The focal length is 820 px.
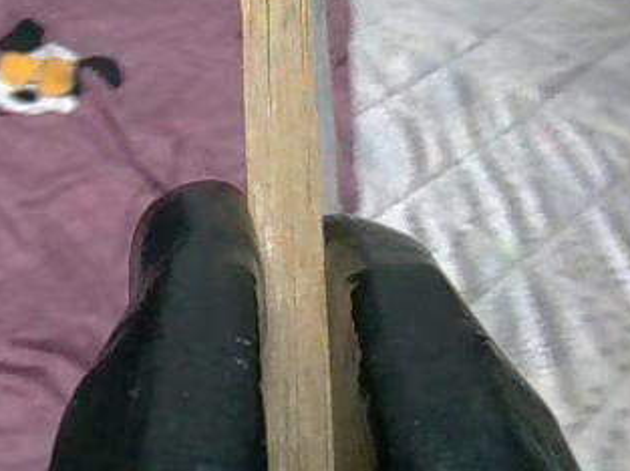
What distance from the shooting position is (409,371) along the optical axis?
0.066 m

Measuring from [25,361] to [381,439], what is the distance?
389 mm

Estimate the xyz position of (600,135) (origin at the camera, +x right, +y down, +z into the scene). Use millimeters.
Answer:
(220, -78, 657)

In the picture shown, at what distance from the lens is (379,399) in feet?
0.215

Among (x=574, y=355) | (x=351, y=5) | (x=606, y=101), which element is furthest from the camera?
(x=351, y=5)

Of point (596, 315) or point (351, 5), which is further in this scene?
point (351, 5)

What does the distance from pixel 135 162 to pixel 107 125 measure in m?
0.052

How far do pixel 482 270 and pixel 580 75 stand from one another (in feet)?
0.898

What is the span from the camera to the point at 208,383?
0.203 feet

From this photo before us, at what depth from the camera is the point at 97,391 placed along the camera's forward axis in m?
0.065

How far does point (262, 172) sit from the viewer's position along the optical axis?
0.087 metres

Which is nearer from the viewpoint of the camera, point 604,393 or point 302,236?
point 302,236

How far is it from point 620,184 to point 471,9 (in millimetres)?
267

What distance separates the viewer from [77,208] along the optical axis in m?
0.516

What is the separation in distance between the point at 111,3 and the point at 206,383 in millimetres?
710

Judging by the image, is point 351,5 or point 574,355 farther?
point 351,5

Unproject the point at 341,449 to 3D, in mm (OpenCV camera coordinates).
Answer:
(2, 19, 73)

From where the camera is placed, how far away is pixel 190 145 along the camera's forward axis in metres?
0.571

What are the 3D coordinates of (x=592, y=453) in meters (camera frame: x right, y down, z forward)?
(0.141, 0.112, 0.445)

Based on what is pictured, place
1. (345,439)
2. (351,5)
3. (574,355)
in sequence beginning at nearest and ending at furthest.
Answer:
(345,439), (574,355), (351,5)

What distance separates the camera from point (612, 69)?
734 millimetres

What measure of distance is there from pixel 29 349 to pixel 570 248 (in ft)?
1.147

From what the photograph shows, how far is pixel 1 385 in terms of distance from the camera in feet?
1.344
